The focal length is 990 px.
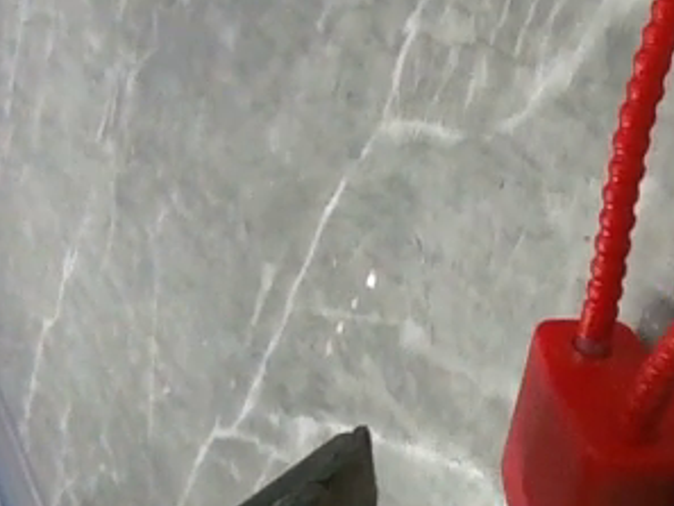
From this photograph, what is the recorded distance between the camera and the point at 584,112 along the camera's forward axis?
16.2 cm

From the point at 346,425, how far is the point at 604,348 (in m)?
0.116

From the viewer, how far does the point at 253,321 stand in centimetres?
29.2

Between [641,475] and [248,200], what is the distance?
0.178 m

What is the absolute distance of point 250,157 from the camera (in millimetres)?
282

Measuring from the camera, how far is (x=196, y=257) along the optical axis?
0.328 metres

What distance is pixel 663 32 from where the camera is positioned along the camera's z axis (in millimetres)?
134

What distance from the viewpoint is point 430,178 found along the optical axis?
204mm

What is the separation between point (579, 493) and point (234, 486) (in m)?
0.206

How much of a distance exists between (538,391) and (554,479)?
1.4 cm

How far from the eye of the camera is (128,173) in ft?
1.234

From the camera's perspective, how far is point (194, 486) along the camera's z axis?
354mm

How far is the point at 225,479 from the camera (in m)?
0.326

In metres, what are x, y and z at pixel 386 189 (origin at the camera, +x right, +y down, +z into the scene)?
(0.012, -0.014, 0.220)

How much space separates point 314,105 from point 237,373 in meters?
0.097

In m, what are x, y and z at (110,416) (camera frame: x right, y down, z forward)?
(-0.091, 0.069, 0.435)

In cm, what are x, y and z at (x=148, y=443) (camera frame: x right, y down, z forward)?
(-6.9, 7.3, 39.3)
